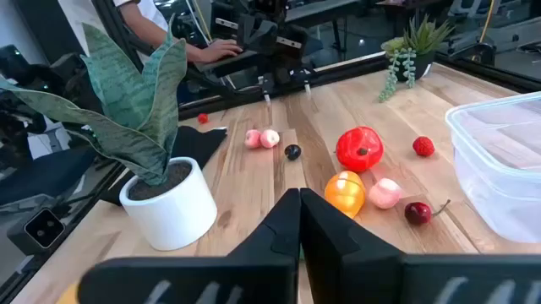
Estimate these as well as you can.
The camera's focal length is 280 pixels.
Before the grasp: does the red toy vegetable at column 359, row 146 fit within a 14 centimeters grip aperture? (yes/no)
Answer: Yes
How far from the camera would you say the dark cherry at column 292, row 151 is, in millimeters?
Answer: ~429 millimeters
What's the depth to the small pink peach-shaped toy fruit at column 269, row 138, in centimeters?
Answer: ~48 centimeters
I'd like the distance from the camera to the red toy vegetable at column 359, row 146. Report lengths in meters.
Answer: ~0.35 meters
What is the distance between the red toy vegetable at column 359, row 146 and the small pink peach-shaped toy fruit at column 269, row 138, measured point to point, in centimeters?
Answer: ~18 centimeters
